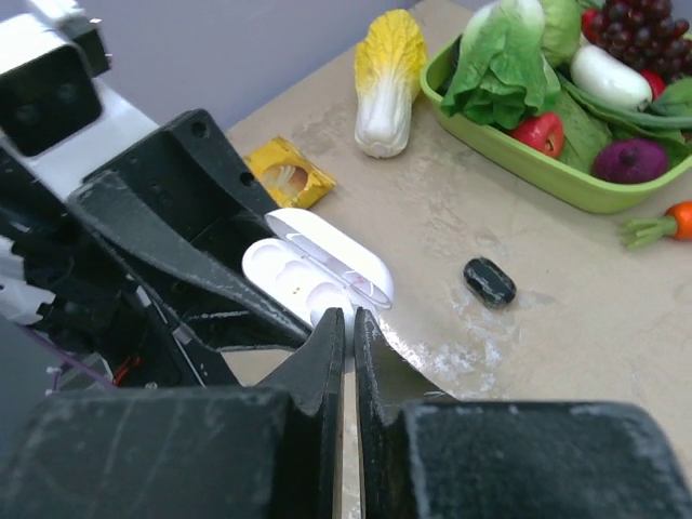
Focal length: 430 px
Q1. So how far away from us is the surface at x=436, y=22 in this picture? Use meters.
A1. About 0.781 meters.

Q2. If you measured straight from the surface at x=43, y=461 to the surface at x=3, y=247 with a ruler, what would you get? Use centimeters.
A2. About 31.9 centimeters.

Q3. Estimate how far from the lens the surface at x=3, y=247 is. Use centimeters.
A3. About 27.3 centimeters.

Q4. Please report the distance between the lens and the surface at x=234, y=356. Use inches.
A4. About 20.5 inches.

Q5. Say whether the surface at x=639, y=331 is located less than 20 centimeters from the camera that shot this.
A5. No.

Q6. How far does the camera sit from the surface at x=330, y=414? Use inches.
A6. About 2.5 inches.

